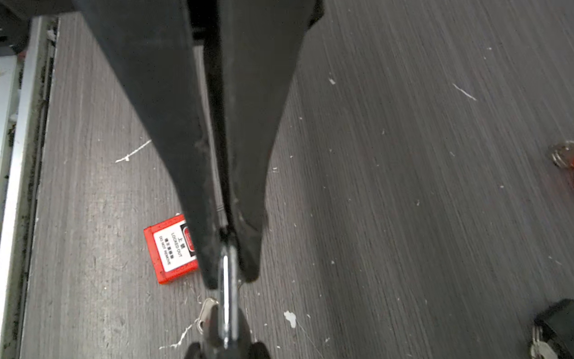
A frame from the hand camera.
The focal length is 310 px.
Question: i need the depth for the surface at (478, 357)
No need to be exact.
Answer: 239 millimeters.

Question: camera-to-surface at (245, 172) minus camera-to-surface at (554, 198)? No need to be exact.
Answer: -219 millimeters.

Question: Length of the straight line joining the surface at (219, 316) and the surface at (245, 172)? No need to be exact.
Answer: 34 millimeters.

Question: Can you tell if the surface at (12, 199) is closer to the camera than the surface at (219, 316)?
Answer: No.

